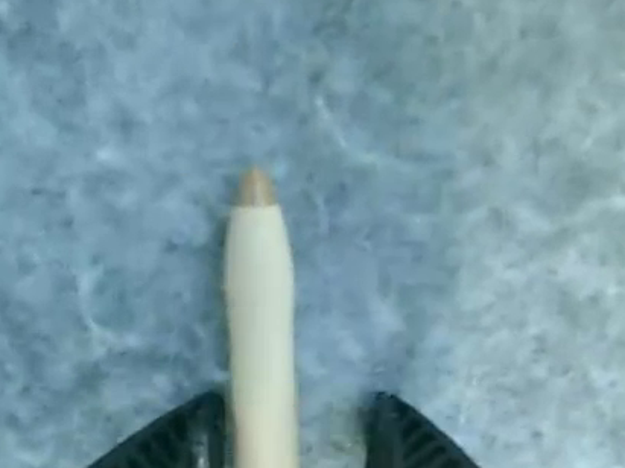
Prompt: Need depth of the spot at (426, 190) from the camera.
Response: 11.4 cm.

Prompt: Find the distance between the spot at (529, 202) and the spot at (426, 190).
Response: 1.7 cm.

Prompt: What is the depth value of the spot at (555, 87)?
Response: 11.3 cm.

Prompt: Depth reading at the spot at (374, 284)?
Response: 11.6 cm.

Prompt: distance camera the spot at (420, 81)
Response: 11.1 cm.

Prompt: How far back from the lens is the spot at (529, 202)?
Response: 11.6 cm.

